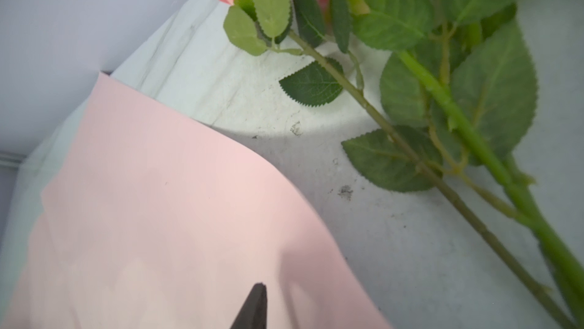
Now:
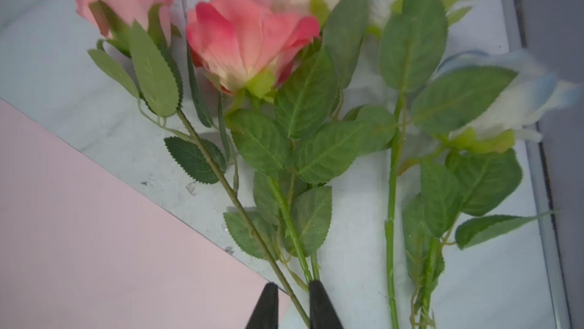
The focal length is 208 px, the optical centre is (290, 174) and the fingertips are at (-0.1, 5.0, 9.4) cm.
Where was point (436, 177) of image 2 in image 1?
out of view
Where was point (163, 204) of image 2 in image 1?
[271, 152]
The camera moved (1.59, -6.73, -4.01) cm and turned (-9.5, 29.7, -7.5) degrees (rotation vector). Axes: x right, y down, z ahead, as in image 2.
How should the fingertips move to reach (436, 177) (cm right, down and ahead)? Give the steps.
In image 1: out of view, so can't triangulate
Depth ≈ 14.2 cm
Right of the camera = (x - centre x) · depth / focal length = (436 - 290) · 14.2 / 208 = 10.0 cm
Down from the camera = (y - centre y) · depth / focal length = (177 - 174) · 14.2 / 208 = 0.2 cm
Offset = (right, down, depth) - fingertips = (10.0, 0.2, 14.2) - (-0.1, 5.0, 9.4) = (10.1, -4.8, 4.8) cm
Between the fingers? no
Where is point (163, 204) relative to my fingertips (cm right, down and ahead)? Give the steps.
In image 1: (271, 152)
Lens distortion: small
Corrected for the turn = (271, 152) rotated by (9.5, -29.7, 7.5) degrees = (148, 95)
Parallax in y = 95 - 204 = -109 px
Pixels from centre = 95 - 174 = -79 px
Depth = (focal length · move down - pixels from centre · move ahead) / parallax = (208 · (-6.73) - (-79) · (-4.01)) / (-109) = (-1399.84 - 316.79) / (-109) = -1716.63 / (-109) = 15.7 cm
Right of the camera ≈ -9.6 cm
Down from the camera ≈ 2.1 cm
Offset = (right, down, depth) - fingertips = (-9.6, 2.1, 15.7) - (-0.1, 5.0, 9.4) = (-9.5, -2.9, 6.3) cm
Between the fingers? no
